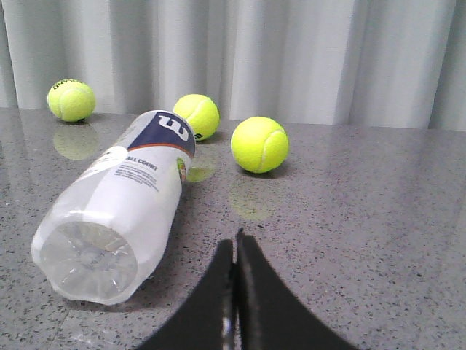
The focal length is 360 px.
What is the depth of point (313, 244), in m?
0.296
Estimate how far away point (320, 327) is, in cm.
6.7
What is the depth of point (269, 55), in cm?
62.8
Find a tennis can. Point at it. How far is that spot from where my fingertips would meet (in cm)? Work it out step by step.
Where the fingertips would meet: pixel (239, 265), depth ~ 11.7 cm
Tennis can: pixel (120, 211), depth ~ 20.4 cm
Forward = object depth - fingertip depth = 20.4 - 11.7 = 8.7 cm
Right of the fingertips ~ -6.6 cm
Down from the fingertips ~ -0.6 cm
Distance = sqrt(forward**2 + right**2 + down**2) = sqrt(8.7**2 + (-6.6)**2 + (-0.6)**2) = 10.9 cm
